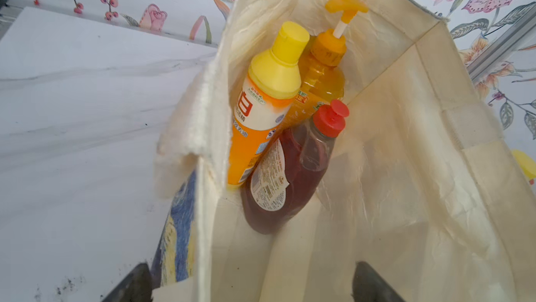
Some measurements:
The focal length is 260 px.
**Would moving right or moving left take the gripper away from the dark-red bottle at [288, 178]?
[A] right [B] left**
[B] left

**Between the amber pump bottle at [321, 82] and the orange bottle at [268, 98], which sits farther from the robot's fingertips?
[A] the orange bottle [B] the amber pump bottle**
[B] the amber pump bottle

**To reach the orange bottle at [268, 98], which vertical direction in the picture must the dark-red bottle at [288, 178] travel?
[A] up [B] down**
[A] up

